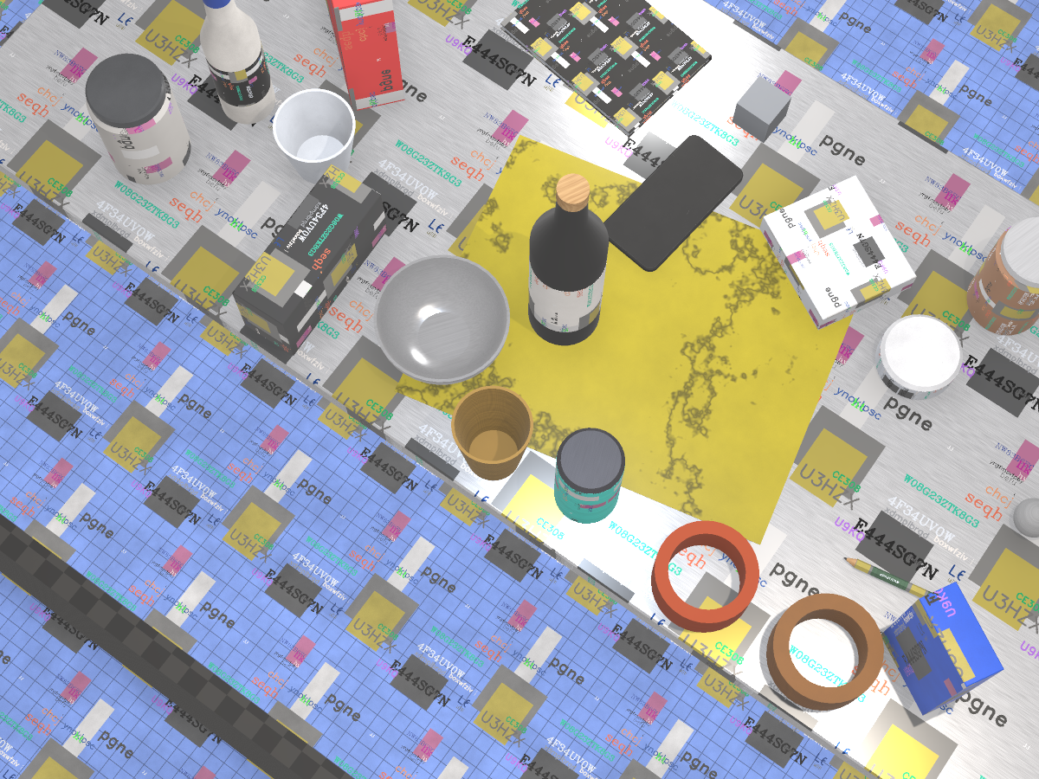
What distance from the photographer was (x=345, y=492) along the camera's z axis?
2.612m

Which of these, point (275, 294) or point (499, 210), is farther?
point (499, 210)

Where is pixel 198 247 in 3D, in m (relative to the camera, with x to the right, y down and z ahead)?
(-0.344, -0.152, 1.851)

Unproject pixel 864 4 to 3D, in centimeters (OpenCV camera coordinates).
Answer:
(57.8, -64.4, 288.8)

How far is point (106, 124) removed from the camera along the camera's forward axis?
1753 millimetres

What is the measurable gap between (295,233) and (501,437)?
297 mm

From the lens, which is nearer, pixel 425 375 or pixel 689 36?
pixel 425 375

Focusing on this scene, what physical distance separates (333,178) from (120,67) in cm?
24.3

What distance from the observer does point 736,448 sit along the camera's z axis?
5.836 ft

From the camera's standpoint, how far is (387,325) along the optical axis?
179.2cm

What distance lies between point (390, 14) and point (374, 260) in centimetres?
26.5

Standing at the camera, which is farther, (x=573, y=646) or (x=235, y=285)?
(x=573, y=646)

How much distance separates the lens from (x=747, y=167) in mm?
1883

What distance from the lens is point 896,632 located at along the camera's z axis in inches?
65.32

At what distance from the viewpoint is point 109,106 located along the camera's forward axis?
1.745 m

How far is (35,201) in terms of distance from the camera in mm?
2767

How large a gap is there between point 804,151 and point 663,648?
0.916 m
